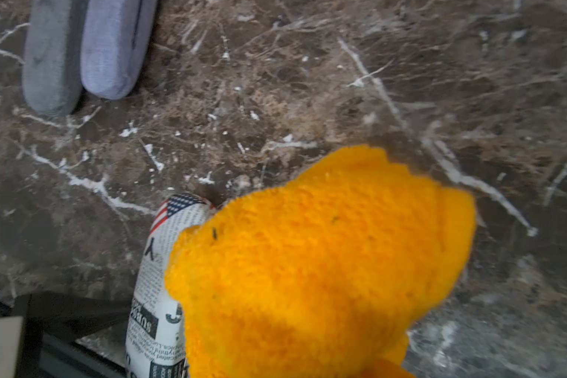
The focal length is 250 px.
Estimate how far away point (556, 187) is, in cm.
14.4
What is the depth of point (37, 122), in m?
0.308
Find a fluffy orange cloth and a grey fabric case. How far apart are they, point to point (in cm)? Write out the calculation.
Fluffy orange cloth: at (304, 279), depth ≈ 6.5 cm
Grey fabric case: at (121, 9), depth ≈ 21.3 cm
Difference across the image ≈ 22.9 cm
Depth difference = 21.3 - 6.5 = 14.8 cm
Straight-line distance = √(difference across the image² + depth difference²) = √(22.9² + 14.8²) = 27.3 cm
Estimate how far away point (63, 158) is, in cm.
29.0
